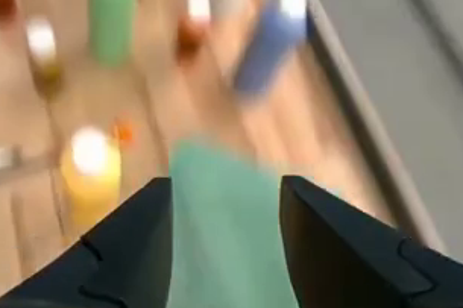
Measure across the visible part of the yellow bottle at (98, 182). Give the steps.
Physical span ≈ 4.4 cm
Edges: (64, 182), (120, 182)
Span in the image = 120 - 64 = 56 px
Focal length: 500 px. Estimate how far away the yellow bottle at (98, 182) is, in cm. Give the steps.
Depth = focal length * physical span / span in the image = 500 * 4.4 / 56 = 39.3 cm
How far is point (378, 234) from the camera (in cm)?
7.7
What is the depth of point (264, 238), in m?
0.54
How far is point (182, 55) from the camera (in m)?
0.61
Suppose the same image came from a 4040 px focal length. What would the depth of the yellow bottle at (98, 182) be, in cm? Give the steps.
Depth = focal length * physical span / span in the image = 4040 * 4.4 / 56 = 317.4 cm
